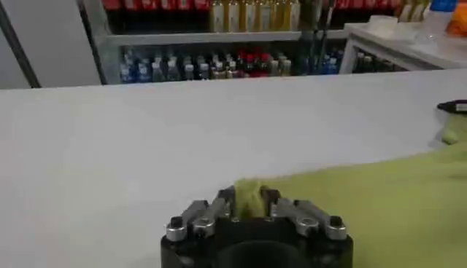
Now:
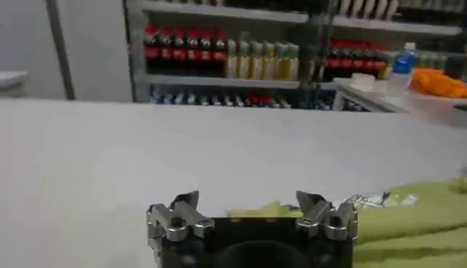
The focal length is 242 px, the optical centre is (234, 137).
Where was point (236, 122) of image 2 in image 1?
[240, 107]
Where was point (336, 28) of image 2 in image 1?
out of view
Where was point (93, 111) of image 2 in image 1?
[15, 107]
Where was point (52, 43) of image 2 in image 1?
out of view
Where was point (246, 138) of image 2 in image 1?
[262, 139]
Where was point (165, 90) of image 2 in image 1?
[138, 52]
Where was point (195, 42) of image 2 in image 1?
out of view
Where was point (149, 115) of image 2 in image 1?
[106, 106]
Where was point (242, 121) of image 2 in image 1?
[248, 105]
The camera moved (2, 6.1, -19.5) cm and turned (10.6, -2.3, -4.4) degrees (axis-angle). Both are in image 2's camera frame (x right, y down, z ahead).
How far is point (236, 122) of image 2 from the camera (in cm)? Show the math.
In image 1: (240, 107)
Lens distortion: small
Corrected for the turn = (240, 107) rotated by (-10.6, 2.3, 4.4) degrees = (250, 153)
Shift in y = 153 - 122 = 31 px
Pixels from centre = 153 - 137 = 16 px
Depth = (focal length * move down - pixels from centre * move ahead) / shift = (242 * 6.1 - 16 * (-19.5)) / 31 = (1476.2 - (-312)) / 31 = 1788.2 / 31 = 57.7 cm
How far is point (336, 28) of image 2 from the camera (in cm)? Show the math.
In image 1: out of view, so can't triangulate
Estimated depth ~ 156.1 cm
